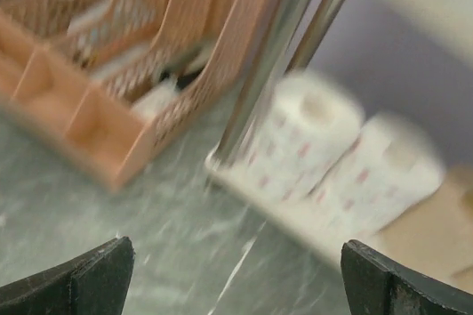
Question: Right or left: which way to slide the gripper toward the white rolls near (316, 126)? Format: JSON
Answer: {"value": "right"}

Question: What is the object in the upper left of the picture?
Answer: An orange-tan compartmented container

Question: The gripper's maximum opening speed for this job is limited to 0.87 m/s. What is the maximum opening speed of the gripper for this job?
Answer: 0.87 m/s

Question: How far forward, along the gripper's axis, is the white rolls near (316, 126) from the tips of the jaws (millimeters)? Format: JSON
Answer: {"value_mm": 211}

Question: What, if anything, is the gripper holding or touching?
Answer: The gripper does not appear to be holding or touching anything.

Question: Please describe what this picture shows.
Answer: The blurry picture shows an orange-tan compartmented container on a grey-green surface, beside a rack with metal posts holding two white rolls with reddish markings, with two dark gripper tips at the bottom edge.

Question: Please report the distance between the fingertips and the point near (121, 126). Answer in millimeters. Format: JSON
Answer: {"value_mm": 363}

